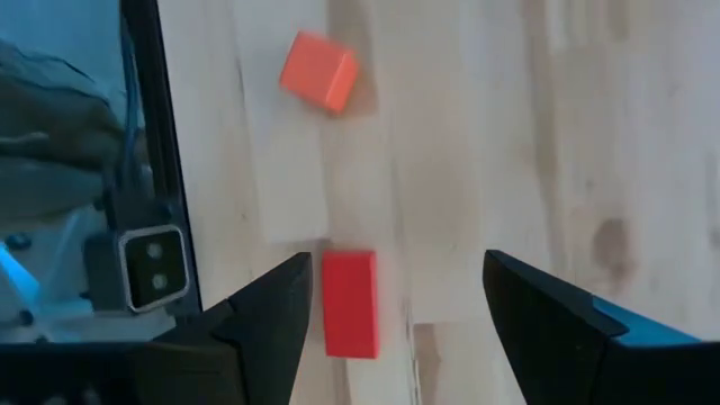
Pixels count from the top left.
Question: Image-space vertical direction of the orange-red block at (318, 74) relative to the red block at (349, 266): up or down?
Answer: Up.

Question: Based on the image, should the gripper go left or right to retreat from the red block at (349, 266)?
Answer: Right.

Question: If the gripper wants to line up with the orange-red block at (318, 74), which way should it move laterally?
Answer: Left.

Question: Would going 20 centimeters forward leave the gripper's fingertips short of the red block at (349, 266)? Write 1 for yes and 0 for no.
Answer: 0

